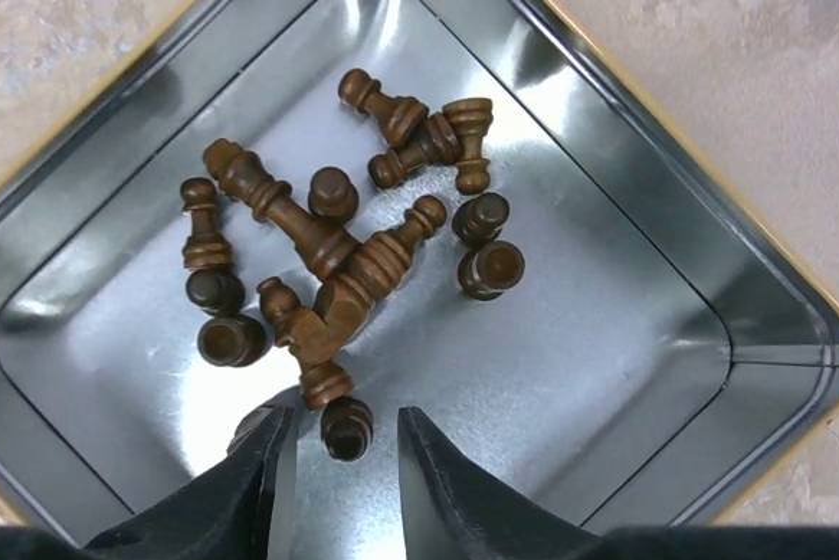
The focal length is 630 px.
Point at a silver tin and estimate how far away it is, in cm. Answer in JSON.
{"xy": [652, 346], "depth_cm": 20.0}
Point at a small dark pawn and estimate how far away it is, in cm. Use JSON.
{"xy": [347, 432], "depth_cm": 17.5}
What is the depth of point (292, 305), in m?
0.189
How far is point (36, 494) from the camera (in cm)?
16.4
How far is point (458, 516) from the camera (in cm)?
8.2
